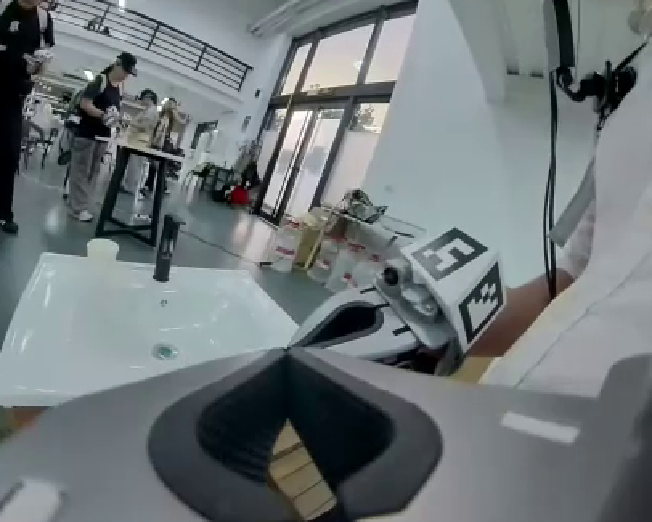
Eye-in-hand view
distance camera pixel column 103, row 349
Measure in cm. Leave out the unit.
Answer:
29.7
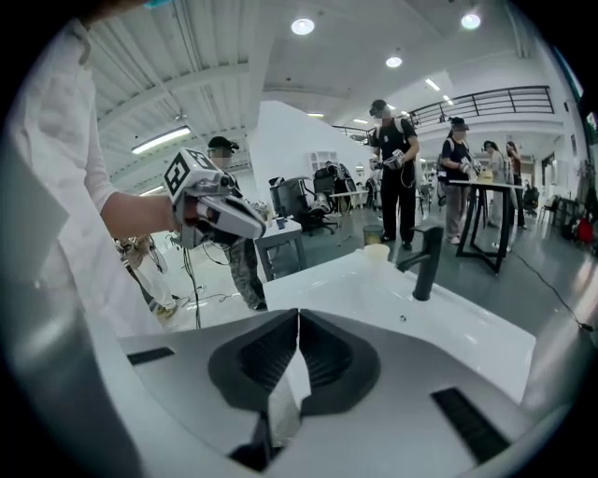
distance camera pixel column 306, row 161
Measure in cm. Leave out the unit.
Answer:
350.9
